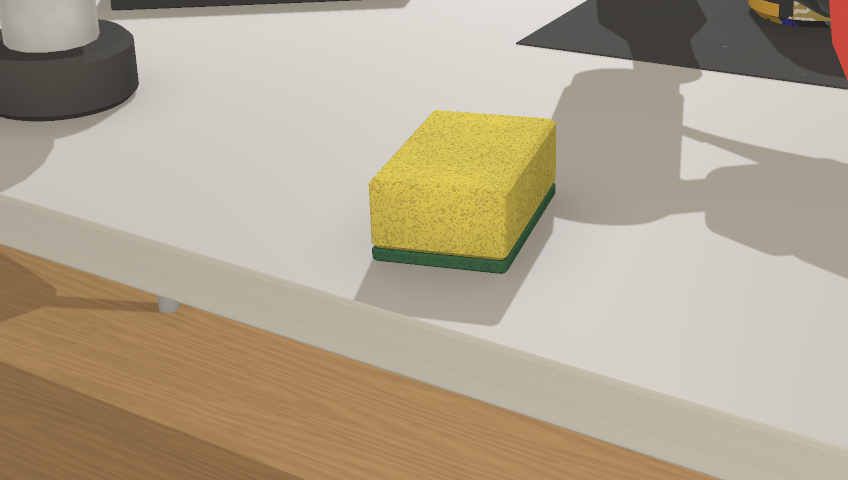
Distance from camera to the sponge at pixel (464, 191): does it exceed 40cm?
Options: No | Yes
Yes
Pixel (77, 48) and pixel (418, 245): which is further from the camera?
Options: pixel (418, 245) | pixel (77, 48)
pixel (77, 48)
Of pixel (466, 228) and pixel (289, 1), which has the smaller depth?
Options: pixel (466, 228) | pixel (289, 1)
pixel (466, 228)
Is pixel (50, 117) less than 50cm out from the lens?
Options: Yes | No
No
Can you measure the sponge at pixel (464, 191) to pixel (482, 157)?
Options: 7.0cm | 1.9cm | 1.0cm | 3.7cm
3.7cm
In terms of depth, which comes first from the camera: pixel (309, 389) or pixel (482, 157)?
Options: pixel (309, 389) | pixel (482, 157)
pixel (482, 157)
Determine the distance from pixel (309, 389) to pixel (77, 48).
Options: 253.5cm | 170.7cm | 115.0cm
115.0cm
